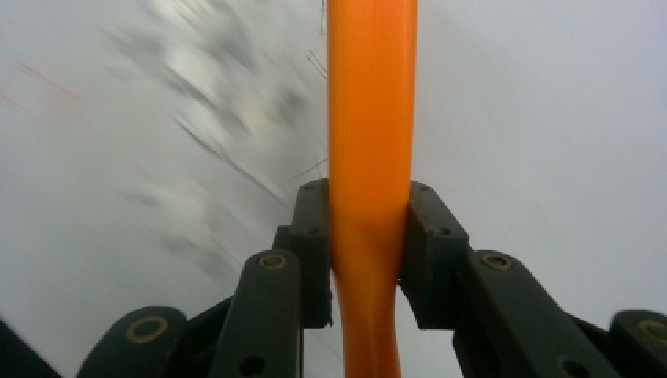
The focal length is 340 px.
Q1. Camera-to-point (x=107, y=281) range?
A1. I'd estimate 19.4 centimetres.

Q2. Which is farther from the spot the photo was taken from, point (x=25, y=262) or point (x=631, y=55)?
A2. Point (x=631, y=55) is the more distant one.

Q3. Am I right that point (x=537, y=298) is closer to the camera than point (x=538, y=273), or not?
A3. yes

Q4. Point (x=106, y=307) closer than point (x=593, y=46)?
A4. yes

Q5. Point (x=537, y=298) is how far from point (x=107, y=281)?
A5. They're about 21.5 centimetres apart.

